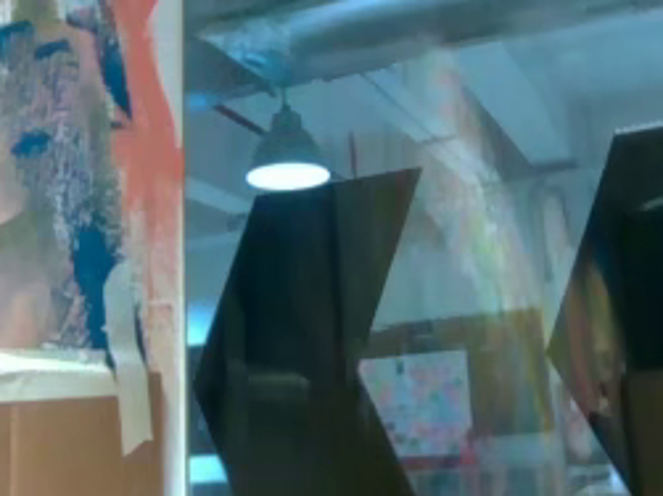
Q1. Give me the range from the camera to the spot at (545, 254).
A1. The depth of the spot at (545, 254) is 869 mm.

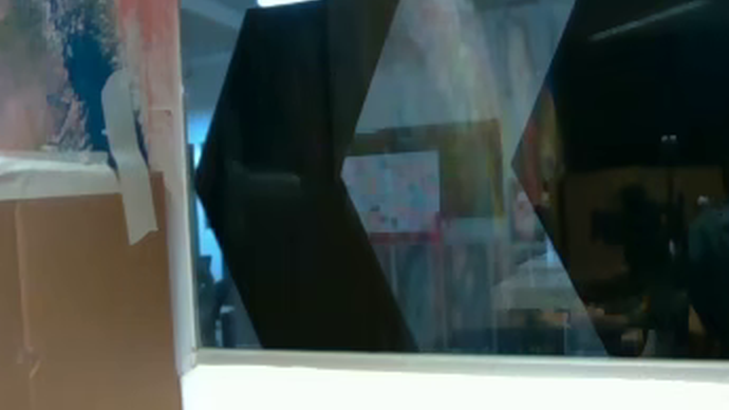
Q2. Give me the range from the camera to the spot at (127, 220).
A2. The depth of the spot at (127, 220) is 788 mm.

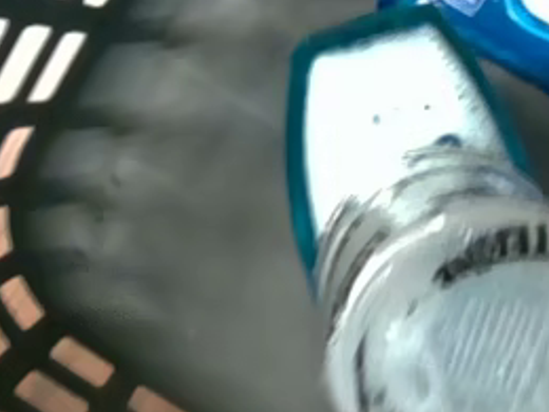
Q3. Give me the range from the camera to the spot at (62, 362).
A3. The depth of the spot at (62, 362) is 228 mm.

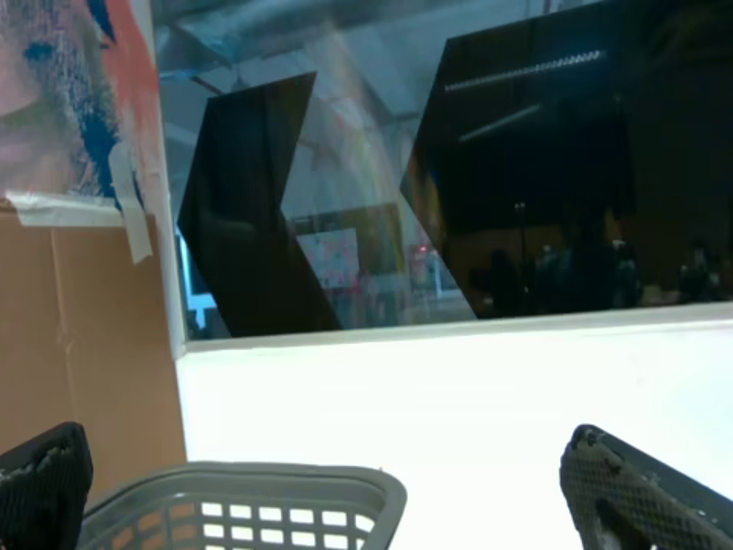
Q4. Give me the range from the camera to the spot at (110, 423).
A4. The depth of the spot at (110, 423) is 674 mm.

